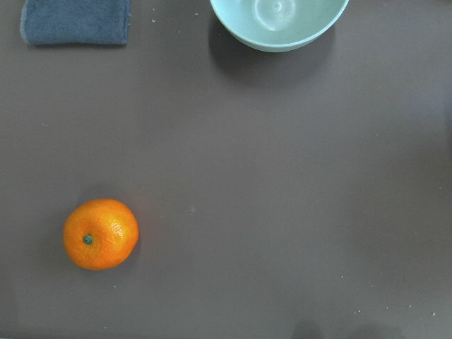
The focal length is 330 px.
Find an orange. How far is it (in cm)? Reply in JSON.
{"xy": [101, 229], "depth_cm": 31.5}
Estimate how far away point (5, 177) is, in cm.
38.4
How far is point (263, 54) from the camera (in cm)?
35.6
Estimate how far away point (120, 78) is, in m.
0.373
